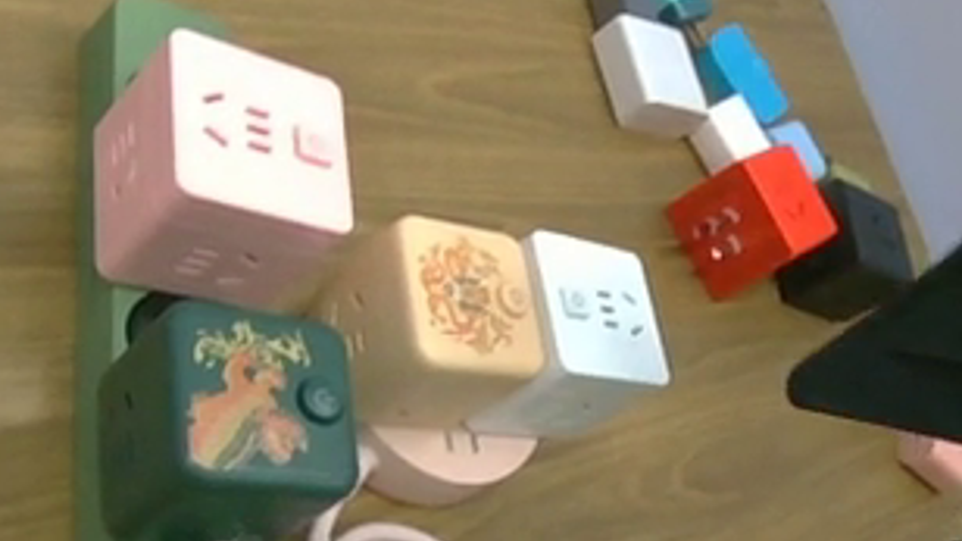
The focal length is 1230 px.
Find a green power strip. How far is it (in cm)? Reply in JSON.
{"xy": [138, 20], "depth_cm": 42.9}
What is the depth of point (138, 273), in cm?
38.3
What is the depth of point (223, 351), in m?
0.337
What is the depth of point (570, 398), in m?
0.463
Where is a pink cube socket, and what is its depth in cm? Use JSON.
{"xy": [223, 176], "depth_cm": 35.8}
